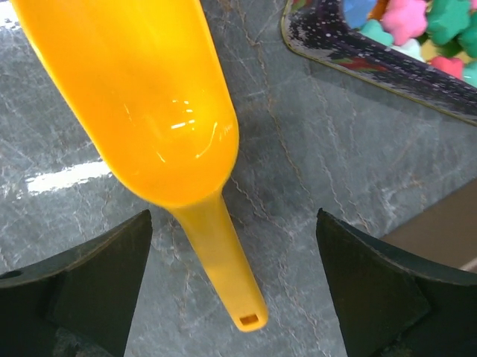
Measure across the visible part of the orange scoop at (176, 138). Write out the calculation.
True size ≈ 5.8 cm
Opposite edges: (116, 176), (233, 104)
Apparent size = √((233 − 116)² + (176 − 104)²) = 137 px
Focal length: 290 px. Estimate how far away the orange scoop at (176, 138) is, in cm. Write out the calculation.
Distance from the camera = focal length × true size ÷ apparent size = 290 × 5.8 ÷ 137 = 12.3 cm
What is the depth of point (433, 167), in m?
0.203
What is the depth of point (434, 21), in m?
0.150
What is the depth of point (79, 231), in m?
0.166
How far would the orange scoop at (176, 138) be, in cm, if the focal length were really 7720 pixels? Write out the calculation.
Distance from the camera = focal length × true size ÷ apparent size = 7720 × 5.8 ÷ 137 = 326.8 cm
